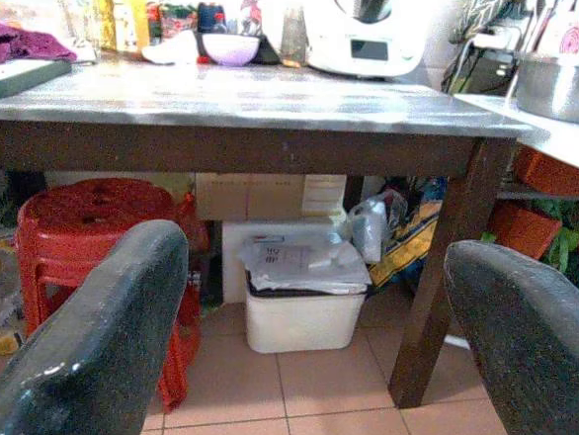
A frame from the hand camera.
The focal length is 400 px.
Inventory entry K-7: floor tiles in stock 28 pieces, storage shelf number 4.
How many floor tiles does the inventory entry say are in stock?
The entry lists 28 floor tiles in stock.
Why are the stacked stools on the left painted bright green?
The stacked stools on the left are actually red, not green.
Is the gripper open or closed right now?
Open
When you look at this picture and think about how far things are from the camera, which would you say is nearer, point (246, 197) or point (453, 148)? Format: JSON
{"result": "point (453, 148)"}
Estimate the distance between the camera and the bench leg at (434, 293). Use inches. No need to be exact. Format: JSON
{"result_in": 31}
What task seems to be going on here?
Unclear, perhaps approaching a kitchen table
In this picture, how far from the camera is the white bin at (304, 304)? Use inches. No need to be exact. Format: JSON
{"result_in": 39}
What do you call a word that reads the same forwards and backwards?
A word that reads the same in both directions is called a palindrome.
